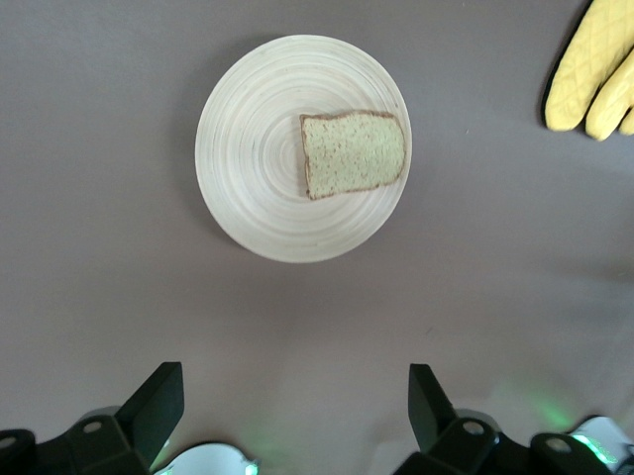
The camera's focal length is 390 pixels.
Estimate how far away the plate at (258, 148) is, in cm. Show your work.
Real size ≈ 30.2 cm
Opposite edges: (303, 35), (303, 262)
Apparent size = 262 − 35 = 227 px
Depth = focal length × real size / apparent size = 390 × 30.2 / 227 = 51.9 cm
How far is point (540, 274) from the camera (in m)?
0.795
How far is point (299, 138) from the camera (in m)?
0.537
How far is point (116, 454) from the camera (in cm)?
8.8
